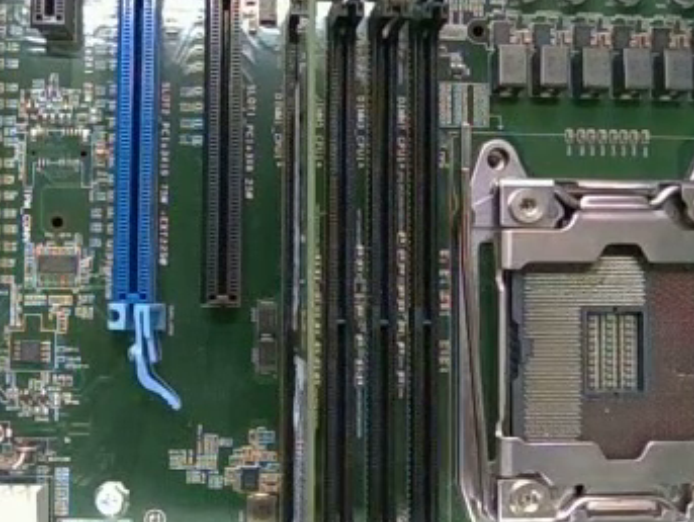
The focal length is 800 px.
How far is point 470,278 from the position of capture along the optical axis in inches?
7.80

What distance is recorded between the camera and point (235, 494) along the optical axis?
0.189 meters

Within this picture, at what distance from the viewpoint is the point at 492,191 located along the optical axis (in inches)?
7.91

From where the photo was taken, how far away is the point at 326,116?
0.198 metres

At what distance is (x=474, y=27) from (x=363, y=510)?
0.404ft

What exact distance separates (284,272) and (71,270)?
0.052m

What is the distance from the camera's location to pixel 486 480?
0.638ft

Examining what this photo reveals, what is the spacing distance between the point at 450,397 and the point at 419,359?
0.012 m

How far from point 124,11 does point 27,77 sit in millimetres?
29

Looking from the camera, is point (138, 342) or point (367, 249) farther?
point (367, 249)

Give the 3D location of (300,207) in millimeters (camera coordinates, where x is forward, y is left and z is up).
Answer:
(195, 12, 13)

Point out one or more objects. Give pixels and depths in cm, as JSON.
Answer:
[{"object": "empty processor socket", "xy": [618, 346], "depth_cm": 20.3}, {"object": "motherboard", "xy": [35, 460], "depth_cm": 18.3}]

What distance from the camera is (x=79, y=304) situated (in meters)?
0.188

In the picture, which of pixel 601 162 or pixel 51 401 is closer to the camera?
pixel 51 401

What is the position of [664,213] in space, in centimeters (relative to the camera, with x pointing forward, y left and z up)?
(20.1, -7.7, 1.1)

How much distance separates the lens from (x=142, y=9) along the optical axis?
189 mm

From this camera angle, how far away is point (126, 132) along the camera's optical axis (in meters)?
0.187

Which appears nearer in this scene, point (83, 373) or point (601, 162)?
point (83, 373)
